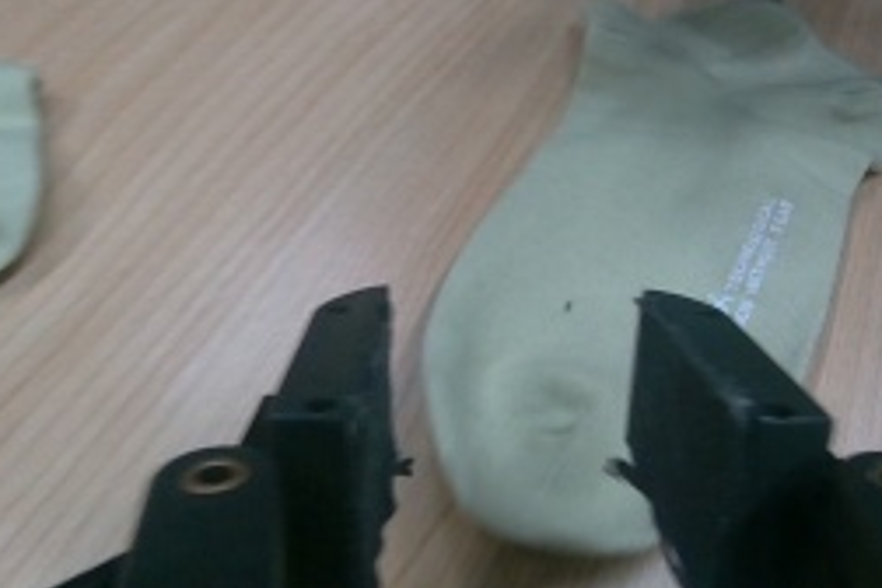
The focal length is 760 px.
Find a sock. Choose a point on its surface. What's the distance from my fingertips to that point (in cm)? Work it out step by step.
Where the fingertips would meet: pixel (509, 380), depth ~ 11.4 cm
Sock: pixel (684, 190), depth ~ 18.8 cm
Ahead = object depth - fingertip depth = 18.8 - 11.4 = 7.4 cm
Right of the fingertips ~ 5.0 cm
Down from the fingertips ~ -4.2 cm
Straight-line distance = sqrt(ahead**2 + right**2 + down**2) = sqrt(7.4**2 + 5.0**2 + (-4.2)**2) = 9.9 cm
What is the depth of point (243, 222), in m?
0.18
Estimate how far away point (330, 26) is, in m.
0.23
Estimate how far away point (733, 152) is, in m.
0.20
